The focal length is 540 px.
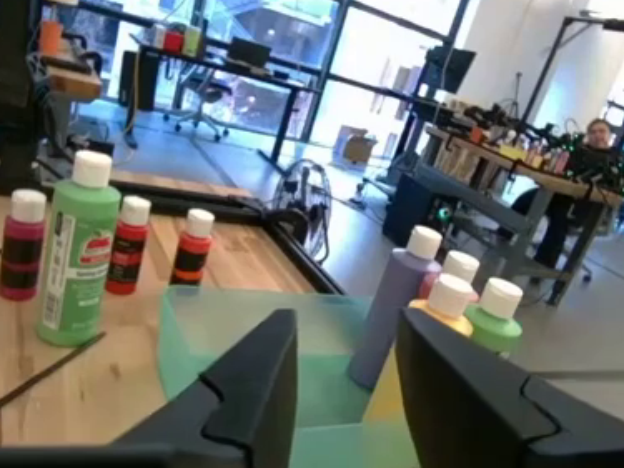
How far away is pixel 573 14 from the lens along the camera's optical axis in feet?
16.062

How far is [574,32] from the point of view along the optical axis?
186.18 inches

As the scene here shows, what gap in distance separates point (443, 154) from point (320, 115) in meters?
1.826

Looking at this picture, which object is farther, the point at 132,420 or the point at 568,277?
the point at 568,277

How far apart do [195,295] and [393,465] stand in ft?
0.698

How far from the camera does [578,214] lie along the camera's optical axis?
136.09 inches

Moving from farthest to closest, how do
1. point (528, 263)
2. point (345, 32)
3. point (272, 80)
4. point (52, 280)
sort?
point (345, 32) → point (272, 80) → point (528, 263) → point (52, 280)

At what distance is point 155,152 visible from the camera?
12.876 feet

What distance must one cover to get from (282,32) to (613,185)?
9.675 ft

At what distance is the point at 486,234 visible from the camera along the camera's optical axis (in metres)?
3.629

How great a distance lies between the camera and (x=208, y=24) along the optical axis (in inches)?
180.42

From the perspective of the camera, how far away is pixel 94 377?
428 mm

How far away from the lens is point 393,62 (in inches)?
202.23

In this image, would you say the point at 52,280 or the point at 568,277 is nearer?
the point at 52,280

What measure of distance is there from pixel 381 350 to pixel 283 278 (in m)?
0.248

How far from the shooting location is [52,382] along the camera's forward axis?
0.408 metres

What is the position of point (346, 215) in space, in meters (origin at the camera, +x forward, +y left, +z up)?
(4.084, -0.263, 0.138)

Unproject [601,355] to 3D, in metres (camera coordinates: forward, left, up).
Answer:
(3.036, -1.633, -0.685)

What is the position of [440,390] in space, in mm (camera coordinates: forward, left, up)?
(84, -20, -24)

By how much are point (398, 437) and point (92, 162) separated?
0.306 metres

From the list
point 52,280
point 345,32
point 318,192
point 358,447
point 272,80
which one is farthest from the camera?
point 345,32

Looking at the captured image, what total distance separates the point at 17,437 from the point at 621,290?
4942 mm

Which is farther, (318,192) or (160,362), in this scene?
(318,192)
